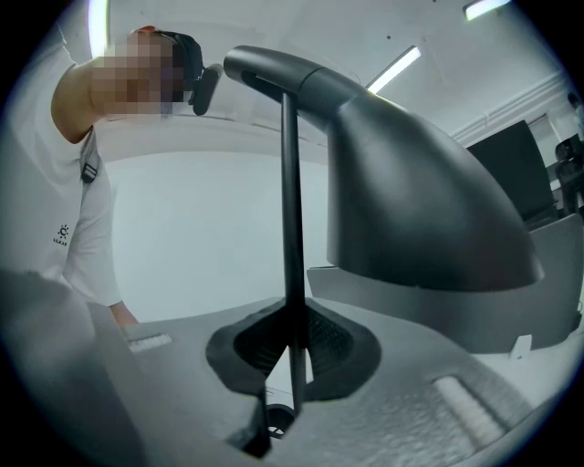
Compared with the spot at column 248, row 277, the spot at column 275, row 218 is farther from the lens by thirty-three centimetres.
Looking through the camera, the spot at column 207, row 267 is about one hundred sixteen centimetres away.
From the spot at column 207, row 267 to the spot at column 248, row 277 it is forty-one centimetres.
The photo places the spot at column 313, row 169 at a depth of two hundred thirty-nine centimetres.
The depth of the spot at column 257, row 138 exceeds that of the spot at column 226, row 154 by fifty-one centimetres.
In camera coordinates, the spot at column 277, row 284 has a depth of one hundred forty-three centimetres.
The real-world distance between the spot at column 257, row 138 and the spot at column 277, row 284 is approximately two hundred thirty-five centimetres.
